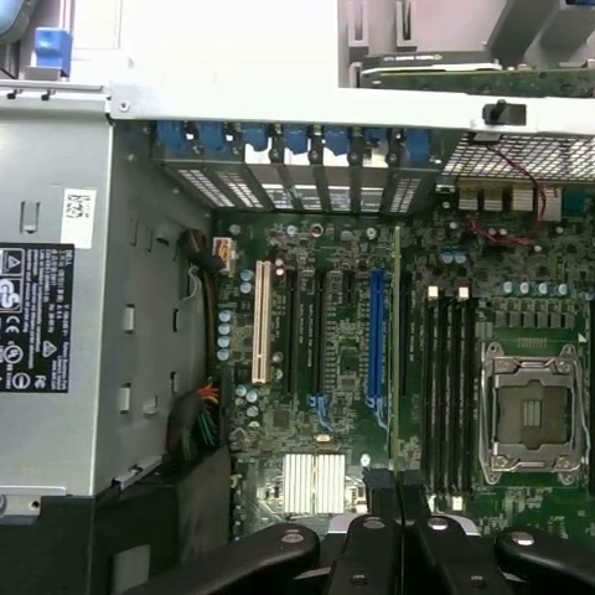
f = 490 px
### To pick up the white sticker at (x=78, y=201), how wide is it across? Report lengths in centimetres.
about 1.3 centimetres

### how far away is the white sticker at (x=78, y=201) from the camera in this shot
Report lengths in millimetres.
about 211 millimetres

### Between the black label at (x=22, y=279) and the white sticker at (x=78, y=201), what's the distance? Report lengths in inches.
about 1.6 inches

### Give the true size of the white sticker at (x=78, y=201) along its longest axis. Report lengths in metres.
about 0.025 metres

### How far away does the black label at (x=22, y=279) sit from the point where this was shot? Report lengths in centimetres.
about 20.8 centimetres

